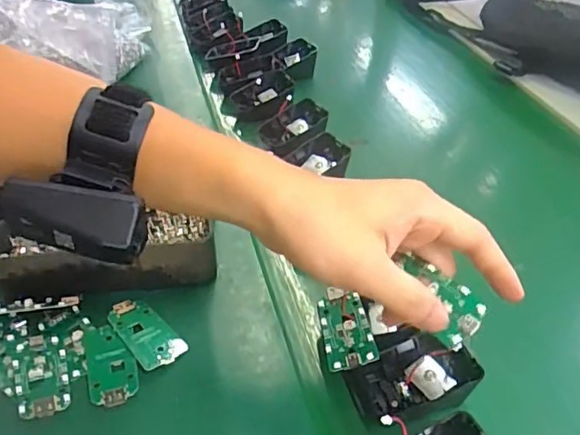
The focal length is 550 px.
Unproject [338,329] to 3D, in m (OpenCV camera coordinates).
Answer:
(0.033, 0.075, 0.367)

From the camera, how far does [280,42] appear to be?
0.724 metres

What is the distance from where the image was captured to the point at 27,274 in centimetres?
39.0

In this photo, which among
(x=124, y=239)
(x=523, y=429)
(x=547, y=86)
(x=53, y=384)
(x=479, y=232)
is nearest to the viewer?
(x=124, y=239)

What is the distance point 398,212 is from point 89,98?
169 mm

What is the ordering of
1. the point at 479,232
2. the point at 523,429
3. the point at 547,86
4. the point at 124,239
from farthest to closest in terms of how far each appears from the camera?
the point at 547,86 > the point at 523,429 > the point at 479,232 > the point at 124,239

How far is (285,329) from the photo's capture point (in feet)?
1.301

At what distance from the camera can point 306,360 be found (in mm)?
378

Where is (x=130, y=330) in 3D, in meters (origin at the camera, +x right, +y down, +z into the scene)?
(-0.110, 0.078, 0.379)

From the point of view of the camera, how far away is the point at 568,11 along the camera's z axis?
82.0 centimetres

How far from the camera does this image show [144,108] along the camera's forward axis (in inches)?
11.35

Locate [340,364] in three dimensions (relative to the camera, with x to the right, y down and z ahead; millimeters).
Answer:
(32, 93, 349)

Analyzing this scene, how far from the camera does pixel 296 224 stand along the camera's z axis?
27.9 centimetres

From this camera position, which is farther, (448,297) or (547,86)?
(547,86)

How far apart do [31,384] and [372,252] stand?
0.233m

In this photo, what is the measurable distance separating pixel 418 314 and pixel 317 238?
0.210 feet

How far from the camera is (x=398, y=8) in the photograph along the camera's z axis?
1008 mm

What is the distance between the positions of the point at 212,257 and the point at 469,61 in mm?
560

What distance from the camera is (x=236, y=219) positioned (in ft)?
0.964

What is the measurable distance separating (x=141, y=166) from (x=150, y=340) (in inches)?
5.54

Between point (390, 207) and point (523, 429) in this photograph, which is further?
point (523, 429)

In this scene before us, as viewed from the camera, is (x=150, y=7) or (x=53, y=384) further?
(x=150, y=7)

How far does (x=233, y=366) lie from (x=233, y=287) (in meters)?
0.069
